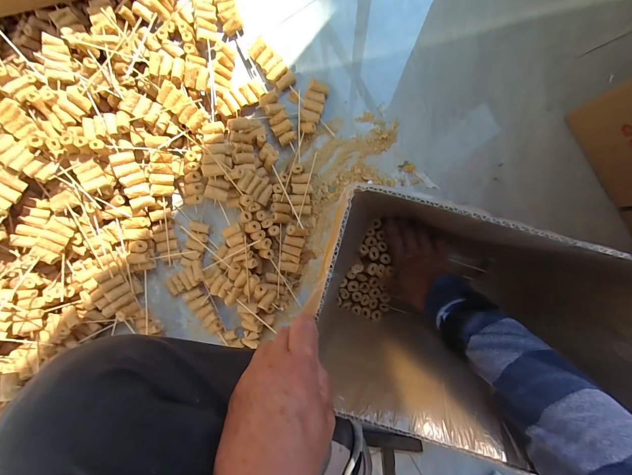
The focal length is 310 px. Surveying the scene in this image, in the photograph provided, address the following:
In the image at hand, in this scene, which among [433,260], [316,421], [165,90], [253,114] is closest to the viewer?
[316,421]

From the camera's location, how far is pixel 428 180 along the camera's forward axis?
57.0 cm

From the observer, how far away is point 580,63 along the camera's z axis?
21.10 inches

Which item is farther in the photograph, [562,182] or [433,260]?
[562,182]

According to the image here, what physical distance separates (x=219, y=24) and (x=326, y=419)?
2.132 ft

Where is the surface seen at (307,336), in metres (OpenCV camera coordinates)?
(-0.007, 0.076, 0.237)

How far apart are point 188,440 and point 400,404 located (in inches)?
7.15

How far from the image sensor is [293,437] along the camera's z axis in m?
0.193

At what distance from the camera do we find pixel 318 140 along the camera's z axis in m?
0.575

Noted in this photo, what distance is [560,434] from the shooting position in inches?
9.45

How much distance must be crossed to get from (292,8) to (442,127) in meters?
0.356

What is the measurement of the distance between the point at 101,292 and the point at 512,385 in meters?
0.609

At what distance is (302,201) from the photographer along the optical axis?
0.566 m

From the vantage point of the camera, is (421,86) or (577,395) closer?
(577,395)

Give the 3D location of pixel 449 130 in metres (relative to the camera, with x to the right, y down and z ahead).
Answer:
(0.244, -0.196, 0.561)

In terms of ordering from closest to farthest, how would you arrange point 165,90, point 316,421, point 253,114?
point 316,421 → point 165,90 → point 253,114

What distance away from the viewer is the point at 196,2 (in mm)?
556

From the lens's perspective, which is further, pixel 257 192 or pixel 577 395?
pixel 257 192

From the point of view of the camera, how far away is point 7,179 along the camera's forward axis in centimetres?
47.8

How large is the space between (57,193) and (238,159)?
32.1cm

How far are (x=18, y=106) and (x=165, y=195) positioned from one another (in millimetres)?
259

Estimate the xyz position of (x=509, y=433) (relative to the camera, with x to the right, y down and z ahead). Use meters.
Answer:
(0.175, 0.177, 0.278)

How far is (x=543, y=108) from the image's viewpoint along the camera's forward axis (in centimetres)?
54.2
